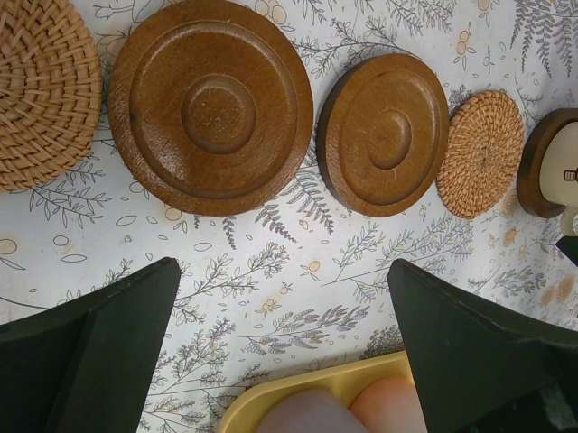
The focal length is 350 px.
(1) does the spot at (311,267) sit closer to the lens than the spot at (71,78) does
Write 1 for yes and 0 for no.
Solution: 0
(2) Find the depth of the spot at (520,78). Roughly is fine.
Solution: 0.30 m
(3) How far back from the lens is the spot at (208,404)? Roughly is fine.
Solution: 0.24 m
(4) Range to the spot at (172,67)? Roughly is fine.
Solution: 0.17 m
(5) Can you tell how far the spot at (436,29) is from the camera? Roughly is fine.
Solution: 0.24 m
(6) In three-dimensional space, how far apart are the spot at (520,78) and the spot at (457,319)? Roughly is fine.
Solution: 0.30 m
